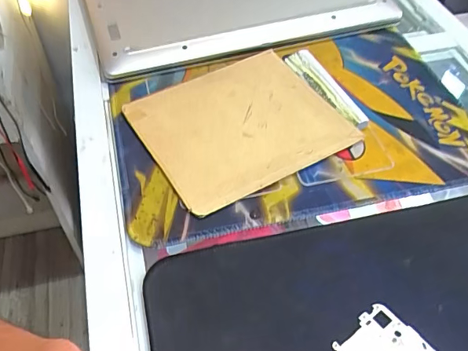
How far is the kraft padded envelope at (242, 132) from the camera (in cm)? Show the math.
Endpoints: (123, 107), (361, 140)
Real size ≈ 20.2 cm
Size in pixels = √((361 - 123)² + (140 - 107)²) = 240 px
Focal length ≈ 450 px
Distance = focal length × real size / size in pixels = 450 × 20.2 / 240 = 37.9 cm
